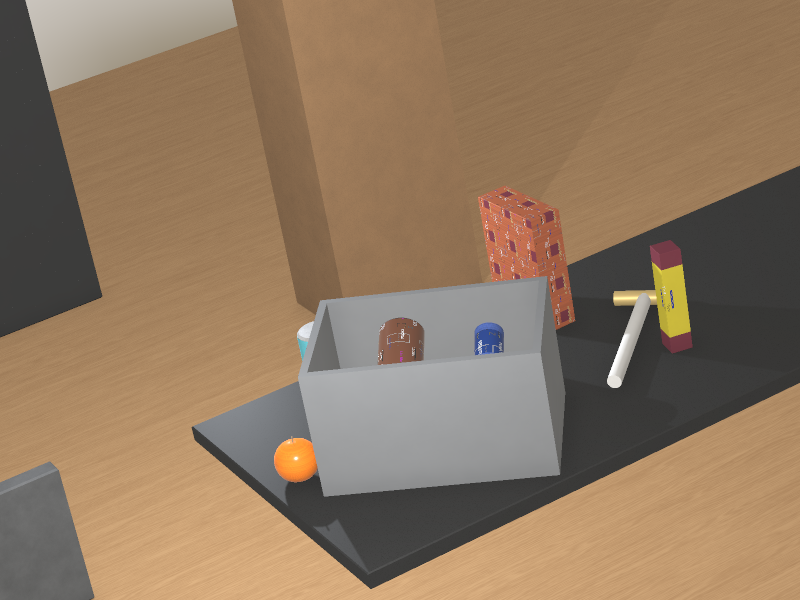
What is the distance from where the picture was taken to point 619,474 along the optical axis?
477.5 cm

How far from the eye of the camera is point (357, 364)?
3.557 m

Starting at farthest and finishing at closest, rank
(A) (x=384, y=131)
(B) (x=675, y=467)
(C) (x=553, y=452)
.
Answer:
(A) (x=384, y=131) > (B) (x=675, y=467) > (C) (x=553, y=452)

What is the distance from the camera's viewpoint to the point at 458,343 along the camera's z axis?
3.519m

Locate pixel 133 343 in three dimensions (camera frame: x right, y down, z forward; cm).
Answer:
(-72.7, 11.9, 579.3)

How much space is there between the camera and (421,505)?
10.881 feet

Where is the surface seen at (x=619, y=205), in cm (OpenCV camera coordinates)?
(62.6, -27.0, 605.4)

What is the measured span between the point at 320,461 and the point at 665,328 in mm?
662

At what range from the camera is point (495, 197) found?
377.1 cm

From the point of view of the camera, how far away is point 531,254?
12.132ft

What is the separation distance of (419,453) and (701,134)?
328.0 centimetres

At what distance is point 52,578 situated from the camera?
4.615 m

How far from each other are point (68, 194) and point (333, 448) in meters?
2.770

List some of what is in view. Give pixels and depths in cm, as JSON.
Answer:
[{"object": "box", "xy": [527, 245], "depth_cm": 369.8}]

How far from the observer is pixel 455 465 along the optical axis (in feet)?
10.953

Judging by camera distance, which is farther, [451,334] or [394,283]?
[394,283]

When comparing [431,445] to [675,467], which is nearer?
[431,445]

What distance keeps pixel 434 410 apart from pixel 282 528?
5.215ft
